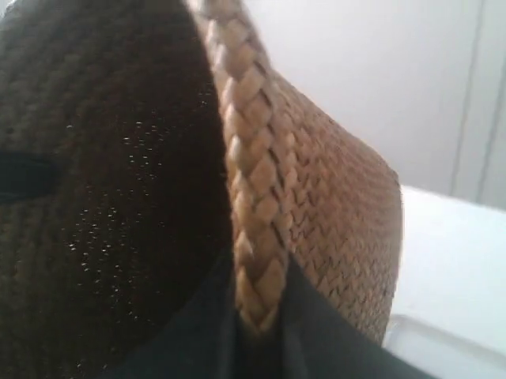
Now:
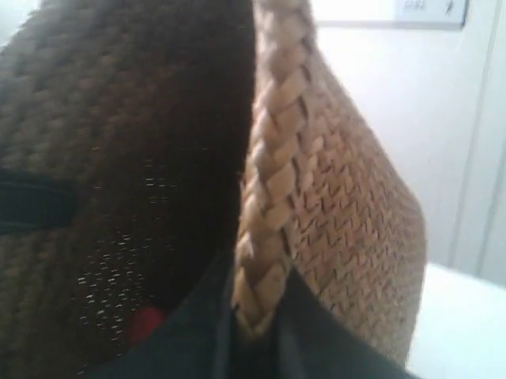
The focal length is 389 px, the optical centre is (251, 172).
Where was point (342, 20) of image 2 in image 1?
out of view
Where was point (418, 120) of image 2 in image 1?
[389, 73]
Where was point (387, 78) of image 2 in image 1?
[357, 31]
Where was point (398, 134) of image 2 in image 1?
[371, 88]
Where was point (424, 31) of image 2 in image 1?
out of view
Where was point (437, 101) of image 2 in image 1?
[407, 53]
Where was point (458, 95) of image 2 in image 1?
[426, 45]
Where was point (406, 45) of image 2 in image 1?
out of view
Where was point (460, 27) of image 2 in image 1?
out of view
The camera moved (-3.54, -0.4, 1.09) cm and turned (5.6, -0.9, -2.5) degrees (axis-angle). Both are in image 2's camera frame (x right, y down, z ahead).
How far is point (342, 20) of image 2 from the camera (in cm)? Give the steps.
Same point in image 1: out of view, so can't triangulate
Depth ≈ 75.9 cm
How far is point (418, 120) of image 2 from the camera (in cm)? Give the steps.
Same point in image 1: (389, 73)
Lens distortion: small
Without the rotation = (389, 73) rotated by (-5.6, 0.9, 2.5) degrees = (397, 118)
Shift in x = 397 - 418 = -21 px
Pixels from centre = 397 - 251 = 146 px
Depth = (focal length · move right - pixels from centre · move ahead) / shift = (389 · (-3.54) - 146 · 1.09) / (-21) = (-1377.06 - 159.14) / (-21) = -1536.2 / (-21) = 73.2 cm
